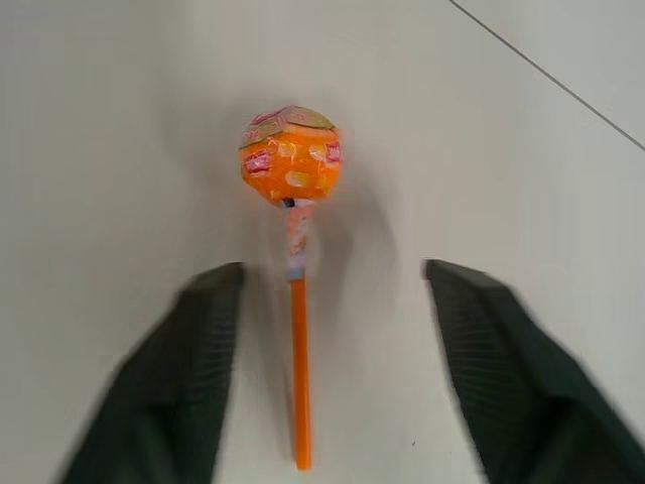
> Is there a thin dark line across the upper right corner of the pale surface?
Yes, a thin dark line runs diagonally across that corner.
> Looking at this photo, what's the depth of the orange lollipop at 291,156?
That's 9.5 cm.
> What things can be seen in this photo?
A lollipop on a pale surface and two dark gripper fingers are in view.
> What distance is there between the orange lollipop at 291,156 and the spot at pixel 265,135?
0.8 cm or so.
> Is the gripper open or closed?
Open
